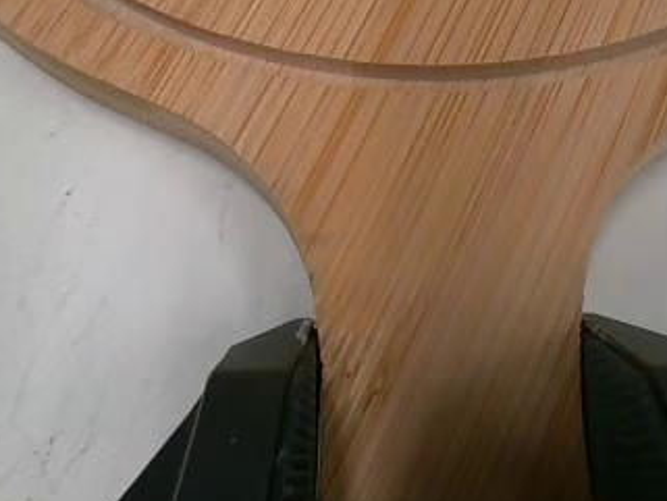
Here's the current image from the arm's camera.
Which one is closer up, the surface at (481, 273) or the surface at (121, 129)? The surface at (481, 273).
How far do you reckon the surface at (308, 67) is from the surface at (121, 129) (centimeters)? Roughly 3.0 centimetres.
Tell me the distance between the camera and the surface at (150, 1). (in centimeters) Roughly 11.4 centimetres.
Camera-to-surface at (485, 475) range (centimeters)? Roughly 8.8 centimetres.
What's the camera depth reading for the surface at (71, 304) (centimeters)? Roughly 11.2 centimetres.
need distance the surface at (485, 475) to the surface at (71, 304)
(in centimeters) Roughly 6.0 centimetres.
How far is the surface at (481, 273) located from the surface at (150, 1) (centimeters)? Roughly 6.0 centimetres.
